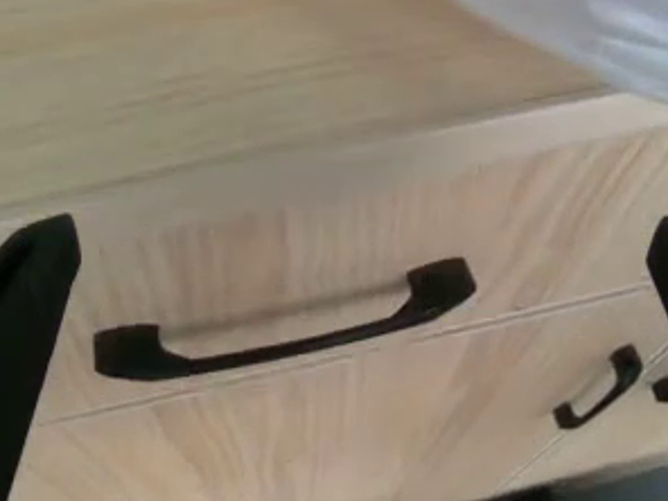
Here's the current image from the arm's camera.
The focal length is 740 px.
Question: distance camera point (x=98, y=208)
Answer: Close to 0.18 metres.

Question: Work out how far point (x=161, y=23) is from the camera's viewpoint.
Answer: About 0.19 metres from the camera.

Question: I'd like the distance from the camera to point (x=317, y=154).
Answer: I'd say 0.19 metres.

